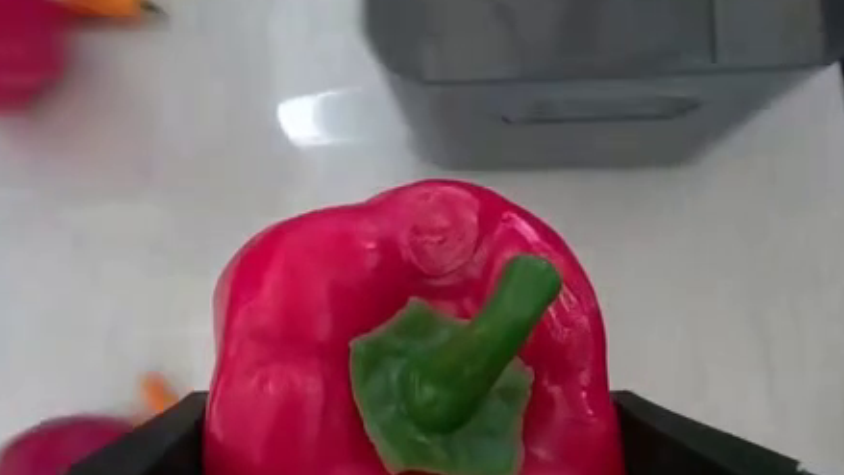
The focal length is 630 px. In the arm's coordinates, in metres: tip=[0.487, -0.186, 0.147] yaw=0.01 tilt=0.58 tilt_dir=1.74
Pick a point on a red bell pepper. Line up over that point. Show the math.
Red bell pepper: at (418, 404)
Where the gripper would land: (410, 432)
Error right in the picture ≈ 0.001 m
Error up in the picture ≈ 0.003 m
Picture right, in the arm's axes = (cos(yaw), sin(yaw)) = (cos(0.01), sin(0.01)) = (1.000, 0.010)
Picture up, in the arm's axes = (-sin(yaw), cos(yaw)) = (-0.010, 1.000)
Move = error right × picture right + error up × picture up = 0.001 × (1.000, 0.010) + 0.003 × (-0.010, 1.000) = (0.001, 0.003) m
Goal = tip + move = (0.487, -0.186) + (0.001, 0.003) = (0.488, -0.183) m
Distance to move = √(0.001² + 0.003²) = 0.003 m
Lined up before the move (within 0.02 m)? 0.003 < 0.02, so yes
